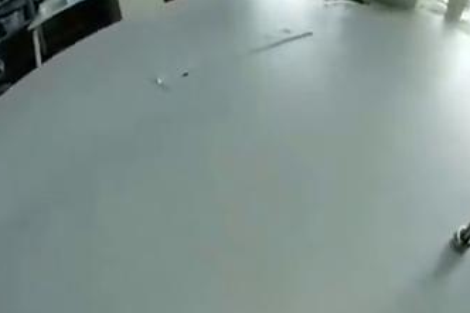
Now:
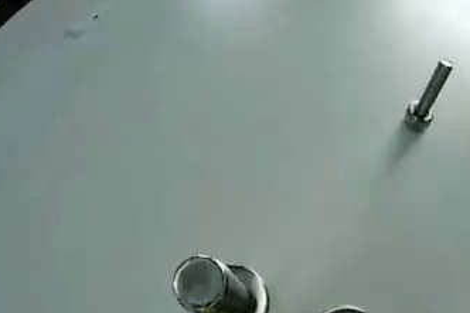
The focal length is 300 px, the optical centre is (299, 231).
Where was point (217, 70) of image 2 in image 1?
[297, 168]
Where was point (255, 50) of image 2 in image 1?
[330, 153]
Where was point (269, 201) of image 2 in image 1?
[337, 301]
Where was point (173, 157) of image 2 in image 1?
[257, 247]
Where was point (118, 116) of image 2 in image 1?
[203, 192]
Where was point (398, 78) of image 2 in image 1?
[447, 197]
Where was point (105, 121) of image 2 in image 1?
[190, 192]
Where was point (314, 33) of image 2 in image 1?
[381, 143]
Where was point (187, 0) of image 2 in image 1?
[266, 80]
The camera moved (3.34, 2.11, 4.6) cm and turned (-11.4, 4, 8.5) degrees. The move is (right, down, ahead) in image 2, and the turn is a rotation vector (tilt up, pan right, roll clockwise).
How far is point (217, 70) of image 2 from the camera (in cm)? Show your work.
Match in image 1: (297, 168)
Lens distortion: too large to triangulate
Depth ≈ 21.2 cm
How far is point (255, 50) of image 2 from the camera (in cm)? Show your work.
Match in image 1: (330, 153)
Lens distortion: too large to triangulate
Depth ≈ 22.1 cm
